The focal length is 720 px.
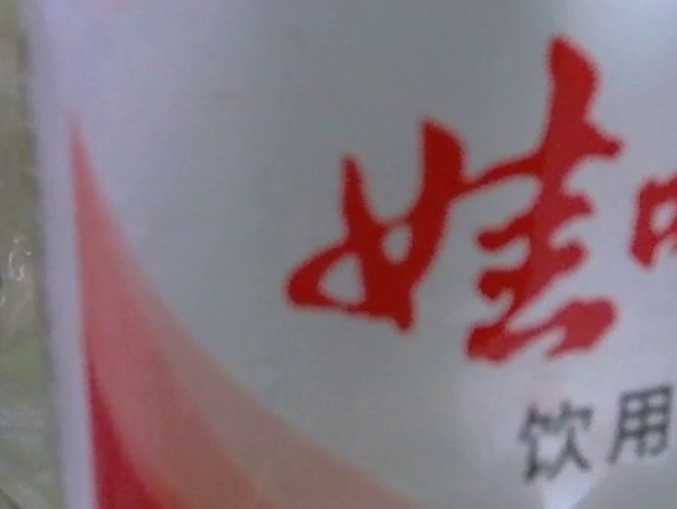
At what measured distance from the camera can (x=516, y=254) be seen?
0.05m

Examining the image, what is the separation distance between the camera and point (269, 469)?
0.164 feet

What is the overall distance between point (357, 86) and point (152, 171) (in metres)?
0.01

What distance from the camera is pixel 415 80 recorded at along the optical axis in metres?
0.05

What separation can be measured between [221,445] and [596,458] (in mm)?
26

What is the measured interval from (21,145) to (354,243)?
0.12 m

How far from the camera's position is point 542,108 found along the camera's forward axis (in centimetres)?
4.6

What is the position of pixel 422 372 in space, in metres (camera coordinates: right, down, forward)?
(0.006, 0.008, 0.048)

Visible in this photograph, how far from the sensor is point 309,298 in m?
0.05

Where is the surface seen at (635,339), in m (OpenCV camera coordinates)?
(0.021, 0.006, 0.049)

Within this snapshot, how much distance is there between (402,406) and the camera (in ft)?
0.16

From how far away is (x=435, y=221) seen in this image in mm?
47

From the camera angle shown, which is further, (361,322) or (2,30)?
(2,30)

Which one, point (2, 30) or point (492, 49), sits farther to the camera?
point (2, 30)

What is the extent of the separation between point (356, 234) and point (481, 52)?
1.4 centimetres

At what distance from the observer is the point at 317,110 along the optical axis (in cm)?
4.7

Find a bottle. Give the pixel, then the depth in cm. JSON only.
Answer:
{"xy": [467, 256], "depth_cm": 4.7}
